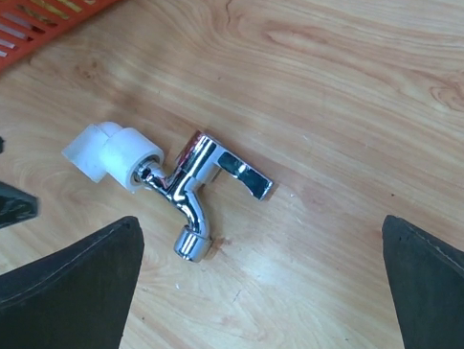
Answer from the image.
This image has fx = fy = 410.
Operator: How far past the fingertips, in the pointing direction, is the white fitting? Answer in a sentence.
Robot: It's 116 millimetres.
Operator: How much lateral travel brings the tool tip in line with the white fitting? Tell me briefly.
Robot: Around 102 millimetres left.
